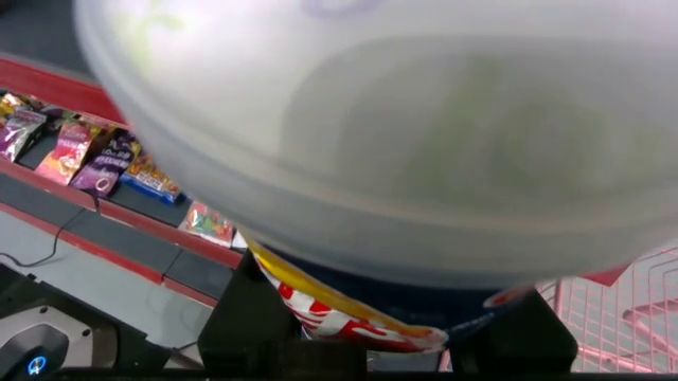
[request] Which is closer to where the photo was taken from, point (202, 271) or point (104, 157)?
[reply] point (104, 157)
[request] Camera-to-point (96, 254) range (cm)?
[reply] about 122 cm
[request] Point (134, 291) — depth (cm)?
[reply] about 118 cm
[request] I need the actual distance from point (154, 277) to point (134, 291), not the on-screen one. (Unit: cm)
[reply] about 11 cm
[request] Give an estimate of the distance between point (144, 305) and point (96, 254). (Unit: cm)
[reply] about 27 cm
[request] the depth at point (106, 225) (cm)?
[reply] about 122 cm
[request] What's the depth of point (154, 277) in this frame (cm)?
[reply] about 115 cm
